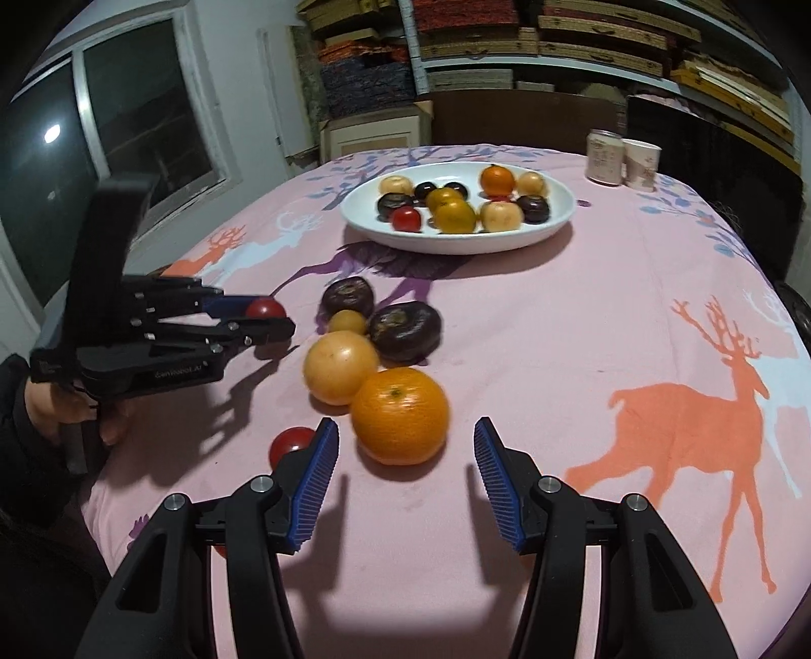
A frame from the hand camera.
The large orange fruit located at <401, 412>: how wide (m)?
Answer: Probably around 0.044m.
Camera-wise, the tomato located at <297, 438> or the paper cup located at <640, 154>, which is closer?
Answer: The tomato is closest.
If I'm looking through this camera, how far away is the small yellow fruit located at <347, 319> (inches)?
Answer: Its depth is about 7.8in.
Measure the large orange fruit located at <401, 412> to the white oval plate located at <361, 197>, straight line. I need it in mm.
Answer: It's about 309mm.
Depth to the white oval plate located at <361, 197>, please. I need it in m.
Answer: 0.349m.
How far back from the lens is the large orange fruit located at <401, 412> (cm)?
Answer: About 12.6cm from the camera.
